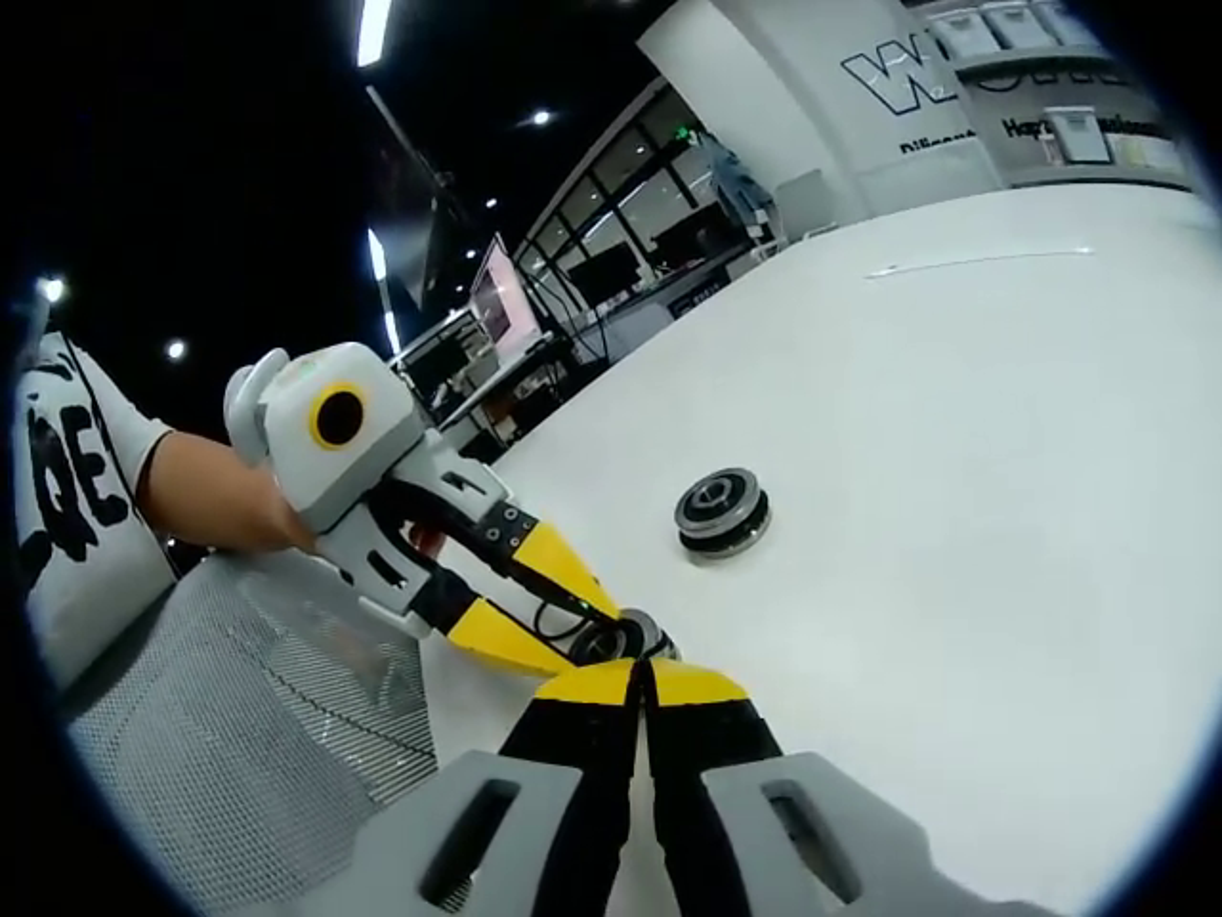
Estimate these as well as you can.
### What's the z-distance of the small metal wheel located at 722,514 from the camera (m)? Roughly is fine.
approx. 0.17 m

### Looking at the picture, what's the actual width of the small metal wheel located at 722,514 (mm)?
approx. 42 mm

